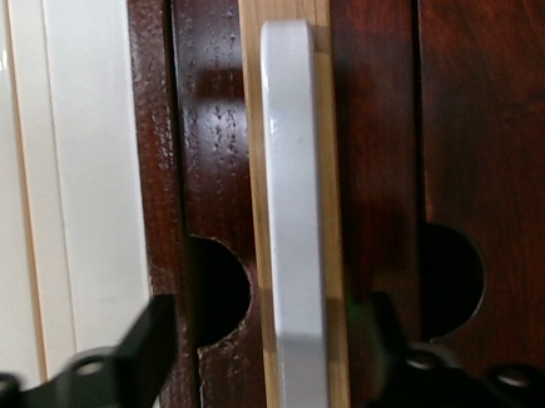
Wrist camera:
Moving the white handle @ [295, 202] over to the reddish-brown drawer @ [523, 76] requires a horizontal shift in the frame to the right.
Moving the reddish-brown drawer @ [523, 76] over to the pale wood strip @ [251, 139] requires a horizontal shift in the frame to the left.
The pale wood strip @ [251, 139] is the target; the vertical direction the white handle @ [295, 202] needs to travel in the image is up.
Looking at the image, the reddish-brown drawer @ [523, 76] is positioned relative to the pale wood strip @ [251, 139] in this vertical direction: up.
